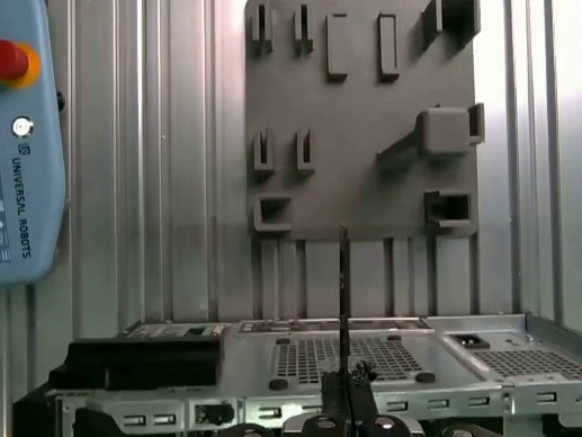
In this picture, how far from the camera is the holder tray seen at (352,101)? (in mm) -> ~393 mm
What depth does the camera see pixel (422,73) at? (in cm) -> ~39.2 cm
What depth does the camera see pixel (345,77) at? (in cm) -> ~38.8 cm
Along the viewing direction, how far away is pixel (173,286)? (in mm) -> ~401 mm
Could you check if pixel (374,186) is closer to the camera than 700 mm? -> yes
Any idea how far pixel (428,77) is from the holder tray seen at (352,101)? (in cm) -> ~7.2 cm
